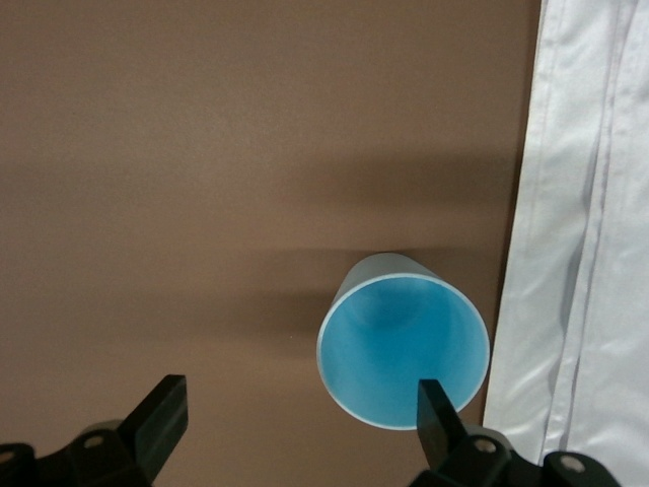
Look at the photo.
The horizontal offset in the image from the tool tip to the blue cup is 56 mm right.
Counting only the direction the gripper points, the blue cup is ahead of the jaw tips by 93 mm.
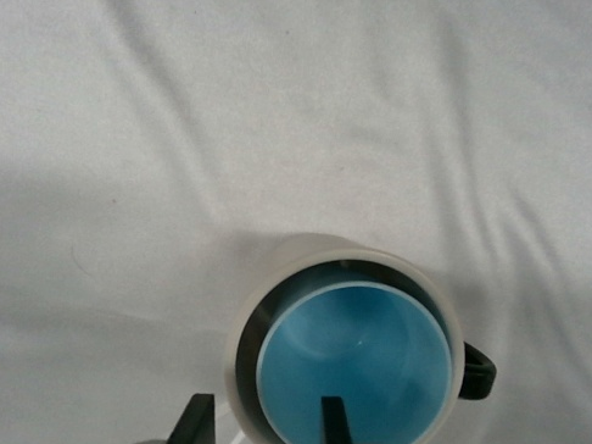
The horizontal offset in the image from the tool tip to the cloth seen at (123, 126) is 79 mm left.
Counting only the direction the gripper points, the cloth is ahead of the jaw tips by 88 mm.
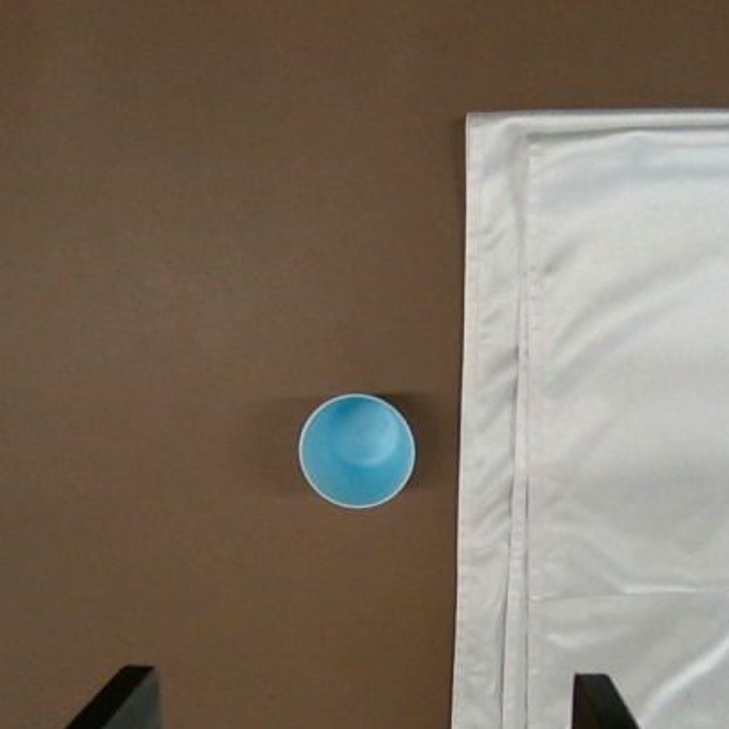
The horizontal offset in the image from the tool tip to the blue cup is 33 mm left.
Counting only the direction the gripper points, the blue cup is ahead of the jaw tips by 380 mm.
